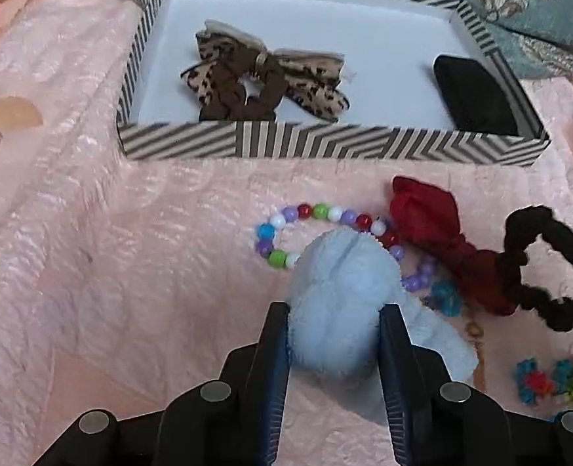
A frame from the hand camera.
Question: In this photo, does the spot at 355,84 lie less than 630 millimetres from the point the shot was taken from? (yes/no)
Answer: yes

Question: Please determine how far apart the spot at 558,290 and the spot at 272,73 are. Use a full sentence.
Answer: Between the spot at 558,290 and the spot at 272,73, the distance is 261 millimetres.

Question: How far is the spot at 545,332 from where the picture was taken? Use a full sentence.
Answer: The distance from the camera to the spot at 545,332 is 216 millimetres.

